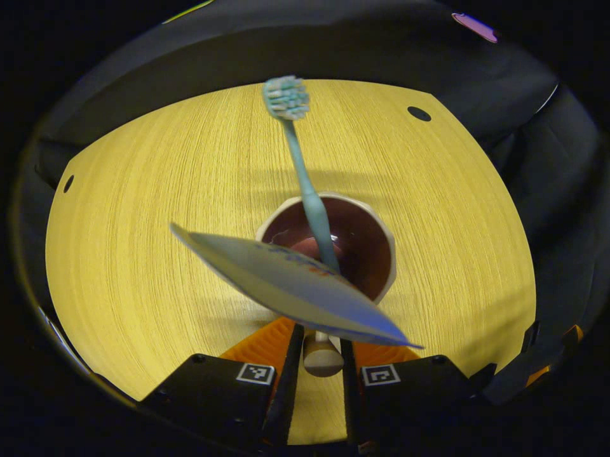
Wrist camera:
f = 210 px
distance the spot at (246, 124) to the spot at (478, 292) (metres): 0.489
distance from camera to the spot at (223, 122) (metres): 0.296
closer: the spot at (186, 195) or the spot at (262, 360): spot at (262, 360)
